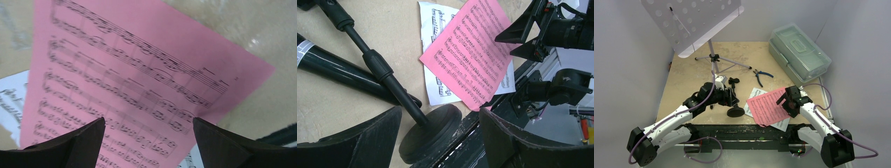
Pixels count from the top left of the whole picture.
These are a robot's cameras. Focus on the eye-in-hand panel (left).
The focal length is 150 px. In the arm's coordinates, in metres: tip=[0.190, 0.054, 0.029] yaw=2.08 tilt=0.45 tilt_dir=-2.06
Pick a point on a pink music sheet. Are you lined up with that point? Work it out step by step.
Pink music sheet: at (133, 70)
Spot straight below the gripper: (154, 111)
Offset right in the picture ≈ -0.021 m
Offset up in the picture ≈ 0.046 m
Picture right, in the arm's axes = (cos(yaw), sin(yaw)) = (cos(2.08), sin(2.08)) = (-0.487, 0.873)
Picture up, in the arm's axes = (-sin(yaw), cos(yaw)) = (-0.873, -0.487)
Move = offset right * picture right + offset up * picture up = -0.021 * (-0.487, 0.873) + 0.046 * (-0.873, -0.487) = (-0.030, -0.041) m
New position = tip + move = (0.190, 0.054) + (-0.030, -0.041) = (0.160, 0.013) m
Length of the move = sqrt((-0.030)^2 + (-0.041)^2) = 0.051 m
Lined up (within 0.02 m)? 0.051 >= 0.02, so no
